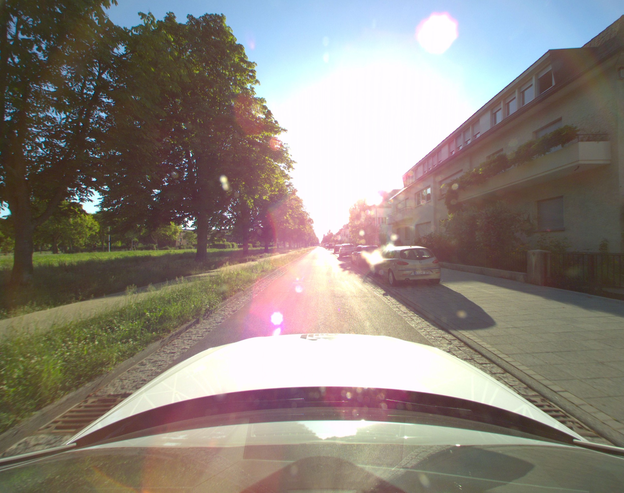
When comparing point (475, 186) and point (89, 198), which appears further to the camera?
point (475, 186)

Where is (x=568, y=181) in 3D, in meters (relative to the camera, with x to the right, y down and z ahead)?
(9.85, -2.46, 9.13)

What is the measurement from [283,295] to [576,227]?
1127 centimetres

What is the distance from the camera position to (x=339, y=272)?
1243cm

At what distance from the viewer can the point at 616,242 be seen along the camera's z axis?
7680 millimetres

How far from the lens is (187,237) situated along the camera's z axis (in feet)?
234

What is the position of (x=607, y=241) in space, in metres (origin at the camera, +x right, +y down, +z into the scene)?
(9.88, -0.12, 7.91)

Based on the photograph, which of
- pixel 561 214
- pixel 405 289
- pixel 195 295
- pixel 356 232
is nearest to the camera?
pixel 195 295

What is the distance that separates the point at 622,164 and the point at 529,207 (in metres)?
3.34

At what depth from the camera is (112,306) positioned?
482cm

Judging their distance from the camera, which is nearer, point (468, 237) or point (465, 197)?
point (468, 237)

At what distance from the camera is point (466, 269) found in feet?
35.9

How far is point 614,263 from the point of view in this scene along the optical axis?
763cm

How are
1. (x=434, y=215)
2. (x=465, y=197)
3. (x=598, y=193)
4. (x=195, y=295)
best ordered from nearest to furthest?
(x=195, y=295)
(x=598, y=193)
(x=465, y=197)
(x=434, y=215)

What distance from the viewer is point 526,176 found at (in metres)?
9.77

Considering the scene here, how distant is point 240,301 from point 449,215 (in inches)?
550

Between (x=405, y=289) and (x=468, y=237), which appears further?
(x=468, y=237)

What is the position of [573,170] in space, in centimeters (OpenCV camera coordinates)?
(949, -273, 862)

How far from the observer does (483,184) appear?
12.4 metres

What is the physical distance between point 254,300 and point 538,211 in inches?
505

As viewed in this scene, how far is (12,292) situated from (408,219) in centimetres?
2601

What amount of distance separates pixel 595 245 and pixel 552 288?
3660 mm

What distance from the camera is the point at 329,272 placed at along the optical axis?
12.2 m
